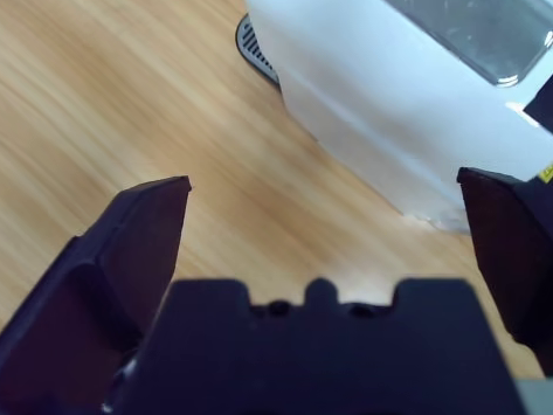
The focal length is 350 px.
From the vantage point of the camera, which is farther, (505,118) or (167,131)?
(167,131)

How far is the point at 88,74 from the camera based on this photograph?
402mm

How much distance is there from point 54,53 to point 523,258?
48.4 cm

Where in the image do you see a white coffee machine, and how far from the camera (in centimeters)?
(405, 77), 16.8 centimeters

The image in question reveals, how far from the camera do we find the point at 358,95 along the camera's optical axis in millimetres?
201

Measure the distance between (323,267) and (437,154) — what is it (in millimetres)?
202

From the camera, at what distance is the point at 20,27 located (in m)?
0.414

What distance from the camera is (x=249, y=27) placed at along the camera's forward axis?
1.181 feet

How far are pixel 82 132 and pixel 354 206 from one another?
0.996ft

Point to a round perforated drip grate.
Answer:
(254,43)

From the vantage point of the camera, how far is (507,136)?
15.3 cm

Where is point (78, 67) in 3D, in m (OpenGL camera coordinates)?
(-0.215, 0.154, -0.404)

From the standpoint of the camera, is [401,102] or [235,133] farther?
[235,133]

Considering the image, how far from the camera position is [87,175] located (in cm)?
39.6

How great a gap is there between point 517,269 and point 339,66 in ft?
0.478

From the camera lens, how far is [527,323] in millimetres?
82

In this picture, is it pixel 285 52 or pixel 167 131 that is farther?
pixel 167 131

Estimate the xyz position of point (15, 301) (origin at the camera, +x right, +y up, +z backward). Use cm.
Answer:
(-27.0, -9.7, -39.6)

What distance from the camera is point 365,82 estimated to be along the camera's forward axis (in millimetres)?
187
